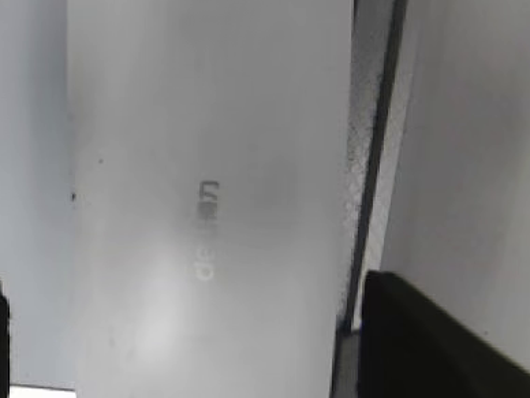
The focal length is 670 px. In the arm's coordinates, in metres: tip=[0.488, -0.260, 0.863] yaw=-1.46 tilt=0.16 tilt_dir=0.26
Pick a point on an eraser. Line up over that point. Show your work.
Eraser: pixel (211, 192)
Where the gripper would land: (181, 267)
Error right in the picture ≈ 0.007 m
Error up in the picture ≈ 0.016 m
Picture right, in the arm's axes = (cos(yaw), sin(yaw)) = (cos(-1.46), sin(-1.46)) = (0.111, -0.994)
Picture up, in the arm's axes = (-sin(yaw), cos(yaw)) = (0.994, 0.111)
Move = error right × picture right + error up × picture up = 0.007 × (0.111, -0.994) + 0.016 × (0.994, 0.111) = (0.017, -0.005) m
Target = tip + move = (0.488, -0.260) + (0.017, -0.005) = (0.505, -0.265) m
Length of the move = √(0.017² + (-0.005)²) = 0.018 m
Already lined up (within 0.02 m)? 0.018 < 0.02, so yes
